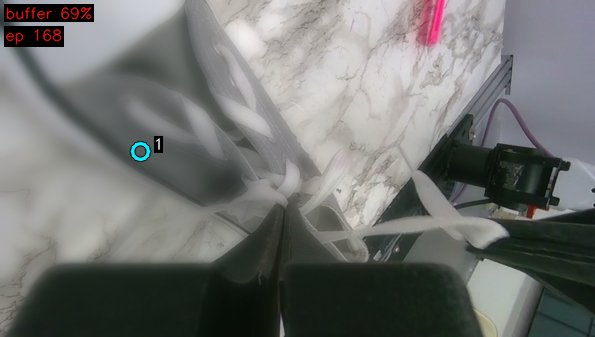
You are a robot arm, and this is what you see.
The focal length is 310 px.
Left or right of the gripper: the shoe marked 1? Left, that's it.
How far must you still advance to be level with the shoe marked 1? Close to 1.6 centimeters.
